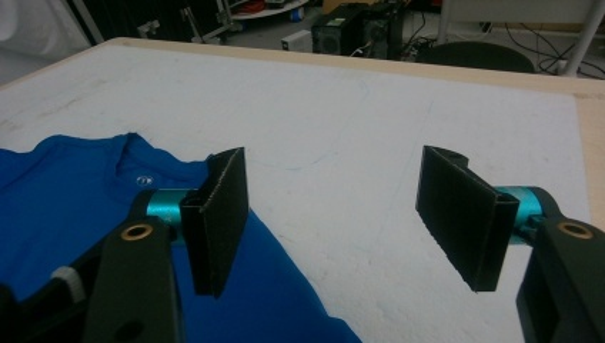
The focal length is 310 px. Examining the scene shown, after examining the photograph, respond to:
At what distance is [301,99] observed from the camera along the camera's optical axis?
36.7 centimetres

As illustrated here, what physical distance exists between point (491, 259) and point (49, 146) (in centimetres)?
42.6

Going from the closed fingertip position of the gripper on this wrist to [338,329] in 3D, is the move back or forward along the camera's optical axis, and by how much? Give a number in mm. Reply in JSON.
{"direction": "forward", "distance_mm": 55}

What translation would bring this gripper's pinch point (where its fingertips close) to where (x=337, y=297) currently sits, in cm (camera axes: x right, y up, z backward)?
(1.2, -7.0, -7.4)

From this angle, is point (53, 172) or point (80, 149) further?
point (80, 149)

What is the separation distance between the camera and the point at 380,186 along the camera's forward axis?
0.248m

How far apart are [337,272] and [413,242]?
0.181ft

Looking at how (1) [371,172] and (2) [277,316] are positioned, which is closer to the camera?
(2) [277,316]

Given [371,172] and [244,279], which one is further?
[371,172]

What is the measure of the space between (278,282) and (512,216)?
0.497 feet

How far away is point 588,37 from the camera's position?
4.319 feet

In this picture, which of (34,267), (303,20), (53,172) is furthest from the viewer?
(303,20)

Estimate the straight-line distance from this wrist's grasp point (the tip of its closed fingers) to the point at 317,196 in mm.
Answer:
138

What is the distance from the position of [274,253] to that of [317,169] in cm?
9.2

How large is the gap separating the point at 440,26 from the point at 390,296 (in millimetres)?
1707

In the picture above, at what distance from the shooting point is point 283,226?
0.232m

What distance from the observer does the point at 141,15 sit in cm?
172.0

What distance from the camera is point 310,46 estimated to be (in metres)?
2.029

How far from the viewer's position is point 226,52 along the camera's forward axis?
20.51 inches

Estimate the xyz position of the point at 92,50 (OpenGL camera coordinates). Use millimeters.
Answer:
(-434, 248, -636)

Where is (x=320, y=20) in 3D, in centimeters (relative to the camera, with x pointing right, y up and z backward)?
(9.5, 77.9, -160.5)

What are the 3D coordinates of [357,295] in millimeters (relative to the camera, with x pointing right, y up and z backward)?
(33, -74, -186)

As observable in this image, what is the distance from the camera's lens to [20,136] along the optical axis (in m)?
0.394

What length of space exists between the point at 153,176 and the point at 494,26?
249.7 cm

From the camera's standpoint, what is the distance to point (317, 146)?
29.7 centimetres

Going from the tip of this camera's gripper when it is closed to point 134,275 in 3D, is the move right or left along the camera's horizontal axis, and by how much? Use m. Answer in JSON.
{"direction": "left", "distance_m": 0.039}

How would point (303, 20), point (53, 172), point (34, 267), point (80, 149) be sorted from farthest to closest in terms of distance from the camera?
point (303, 20)
point (80, 149)
point (53, 172)
point (34, 267)
